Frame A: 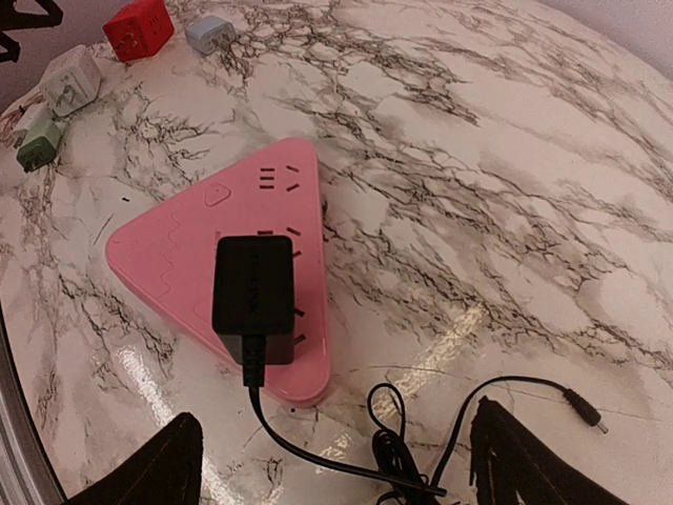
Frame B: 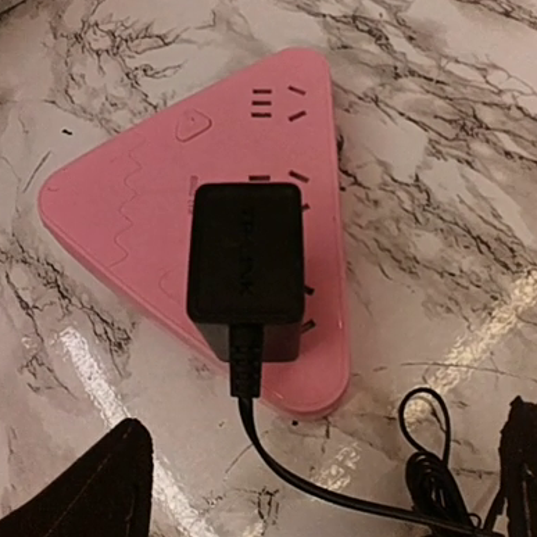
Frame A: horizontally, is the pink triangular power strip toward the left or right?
left
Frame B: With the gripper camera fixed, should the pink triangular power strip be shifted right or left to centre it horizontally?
right
